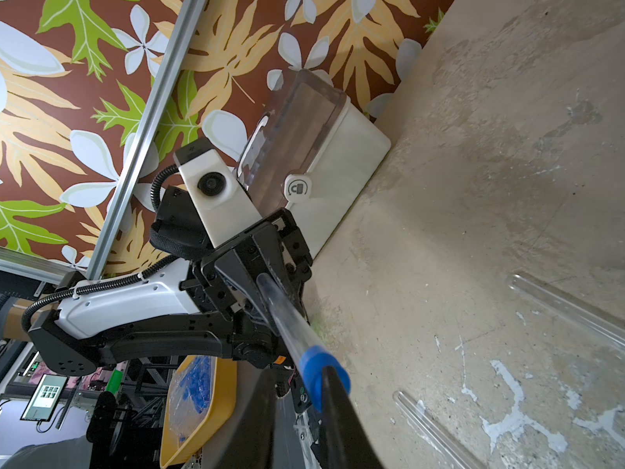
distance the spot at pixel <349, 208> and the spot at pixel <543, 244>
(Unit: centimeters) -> Just about 32.7 cm.
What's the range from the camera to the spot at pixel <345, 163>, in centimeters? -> It's 49.5 cm away.
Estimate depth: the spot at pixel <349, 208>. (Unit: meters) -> Depth: 0.562 m.
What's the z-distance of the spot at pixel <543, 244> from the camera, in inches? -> That's 11.1 in.
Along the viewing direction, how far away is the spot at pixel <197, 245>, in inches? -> 11.0 in or so.
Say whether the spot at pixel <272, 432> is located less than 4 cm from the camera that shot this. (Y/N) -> N
